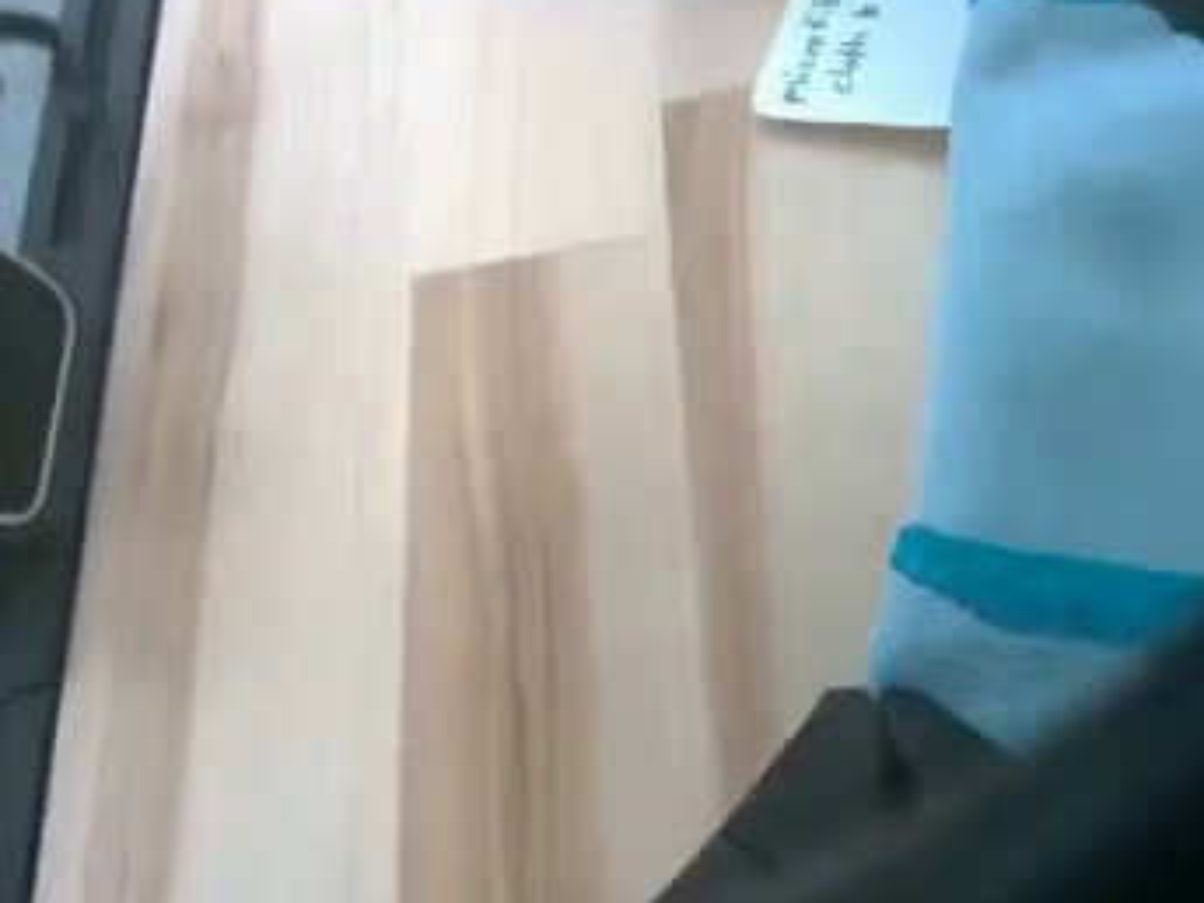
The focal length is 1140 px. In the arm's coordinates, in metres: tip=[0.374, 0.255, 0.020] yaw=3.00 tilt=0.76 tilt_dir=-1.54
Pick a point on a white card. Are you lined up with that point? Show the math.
White card: at (862, 68)
Going straight down, the gripper lands at: (894, 786)
Gap right in the picture: about 0.000 m
Gap up in the picture: about 0.116 m
Picture right, in the arm's axes = (cos(yaw), sin(yaw)) = (cos(3.00), sin(3.00)) = (-0.990, 0.141)
Picture up, in the arm's axes = (-sin(yaw), cos(yaw)) = (-0.141, -0.990)
Move = gap right * picture right + gap up * picture up = 0.000 * (-0.990, 0.141) + 0.116 * (-0.141, -0.990) = (-0.016, -0.115) m
Goal = tip + move = (0.374, 0.255) + (-0.016, -0.115) = (0.358, 0.140) m
Length of the move = sqrt((-0.016)^2 + (-0.115)^2) = 0.116 m
Lined up (within 0.02 m)? 0.116 >= 0.02, so no
